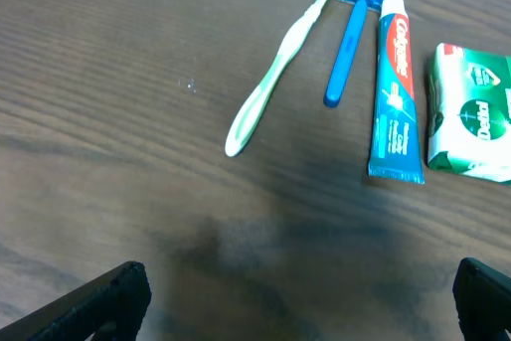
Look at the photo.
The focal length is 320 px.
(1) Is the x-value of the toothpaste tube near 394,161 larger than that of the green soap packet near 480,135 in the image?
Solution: no
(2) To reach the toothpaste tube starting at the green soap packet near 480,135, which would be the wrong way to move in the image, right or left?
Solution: right
